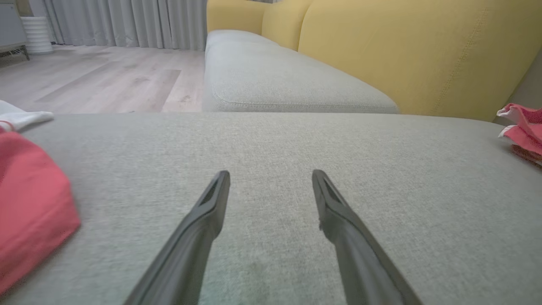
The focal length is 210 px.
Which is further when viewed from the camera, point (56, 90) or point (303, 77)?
point (56, 90)

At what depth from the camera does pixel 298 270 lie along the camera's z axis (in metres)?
0.112

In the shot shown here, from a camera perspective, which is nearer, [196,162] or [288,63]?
[196,162]

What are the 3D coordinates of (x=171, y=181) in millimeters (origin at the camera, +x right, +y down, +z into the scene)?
(-77, 16, 159)

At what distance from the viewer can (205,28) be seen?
3038 mm

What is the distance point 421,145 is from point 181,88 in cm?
165.3

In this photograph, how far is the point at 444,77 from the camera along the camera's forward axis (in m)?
0.536

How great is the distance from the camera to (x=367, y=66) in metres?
0.792

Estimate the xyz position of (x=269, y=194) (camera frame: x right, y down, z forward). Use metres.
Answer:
(-0.001, 0.025, 0.157)

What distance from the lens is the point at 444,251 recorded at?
13.0cm

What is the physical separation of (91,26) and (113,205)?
154.42 inches

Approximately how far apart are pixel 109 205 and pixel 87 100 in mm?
1545

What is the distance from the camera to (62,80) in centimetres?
146.7

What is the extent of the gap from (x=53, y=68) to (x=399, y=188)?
8.803 feet

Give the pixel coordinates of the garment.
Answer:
(523, 131)

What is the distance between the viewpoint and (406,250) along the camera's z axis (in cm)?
12.8

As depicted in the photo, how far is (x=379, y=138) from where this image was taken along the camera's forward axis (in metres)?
0.257

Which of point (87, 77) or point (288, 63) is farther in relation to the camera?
point (87, 77)
